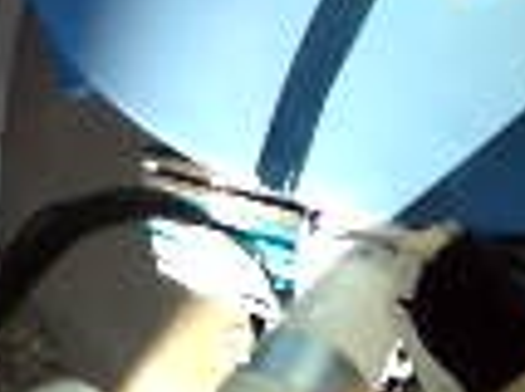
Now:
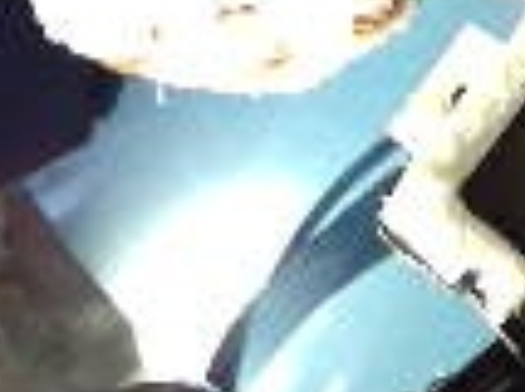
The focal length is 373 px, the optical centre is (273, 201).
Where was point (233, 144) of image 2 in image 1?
out of view
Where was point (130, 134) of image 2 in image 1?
out of view
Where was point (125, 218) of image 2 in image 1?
out of view
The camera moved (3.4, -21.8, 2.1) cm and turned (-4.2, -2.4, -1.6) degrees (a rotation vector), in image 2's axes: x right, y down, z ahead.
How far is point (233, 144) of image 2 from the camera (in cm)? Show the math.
Match in image 1: out of view, so can't triangulate
Depth ~ 16.6 cm
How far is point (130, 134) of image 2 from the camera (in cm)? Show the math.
Match in image 1: out of view, so can't triangulate
Depth ~ 21.0 cm
